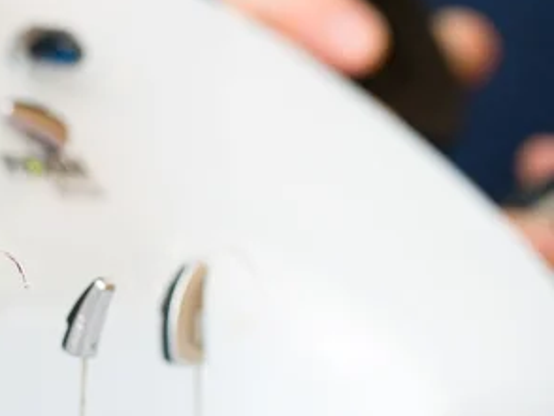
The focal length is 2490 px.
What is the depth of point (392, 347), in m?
0.835
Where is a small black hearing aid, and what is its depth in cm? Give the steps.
Position in the image: (49, 46)
Opposite edges: (16, 42), (83, 51)
Size in the image = sqrt((83 - 16)^2 + (51 - 42)^2) = 68 px
Physical size ≈ 2.3 cm
Depth = focal length * physical size / size in the image = 2490 * 2.3 / 68 = 84.2 cm
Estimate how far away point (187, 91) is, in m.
0.869
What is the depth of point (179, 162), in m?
0.851
